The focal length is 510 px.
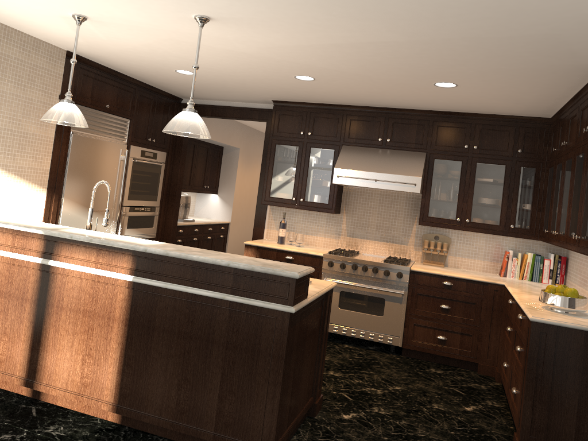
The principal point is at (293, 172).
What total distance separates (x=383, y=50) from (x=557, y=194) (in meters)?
2.23

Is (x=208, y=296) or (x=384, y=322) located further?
(x=384, y=322)

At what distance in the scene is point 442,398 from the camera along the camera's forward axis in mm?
4132

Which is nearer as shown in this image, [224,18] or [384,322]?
[224,18]

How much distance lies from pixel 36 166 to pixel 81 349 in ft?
6.94

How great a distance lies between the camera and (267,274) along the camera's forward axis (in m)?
2.78

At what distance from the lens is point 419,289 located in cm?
513

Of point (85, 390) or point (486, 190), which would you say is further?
point (486, 190)

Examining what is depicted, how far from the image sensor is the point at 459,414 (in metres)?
3.84

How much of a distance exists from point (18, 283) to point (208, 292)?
137cm

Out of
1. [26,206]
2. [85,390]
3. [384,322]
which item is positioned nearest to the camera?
[85,390]

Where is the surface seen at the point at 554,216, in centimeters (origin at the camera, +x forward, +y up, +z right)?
(457, -39, 235)

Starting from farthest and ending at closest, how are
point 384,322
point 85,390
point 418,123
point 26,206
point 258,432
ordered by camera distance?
point 418,123
point 384,322
point 26,206
point 85,390
point 258,432

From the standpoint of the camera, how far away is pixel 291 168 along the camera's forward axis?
235 inches

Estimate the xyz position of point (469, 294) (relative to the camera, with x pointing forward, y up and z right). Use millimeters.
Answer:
(4990, -1204, 1732)

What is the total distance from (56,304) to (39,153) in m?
1.90

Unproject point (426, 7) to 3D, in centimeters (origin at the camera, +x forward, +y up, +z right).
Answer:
(272, 89, 71)

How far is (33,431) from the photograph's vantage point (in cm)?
287

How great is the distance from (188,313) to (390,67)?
240cm

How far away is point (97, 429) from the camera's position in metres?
2.97

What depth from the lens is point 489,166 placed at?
532 cm

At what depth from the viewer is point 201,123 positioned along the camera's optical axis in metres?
3.26

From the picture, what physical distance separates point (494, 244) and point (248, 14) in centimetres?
384
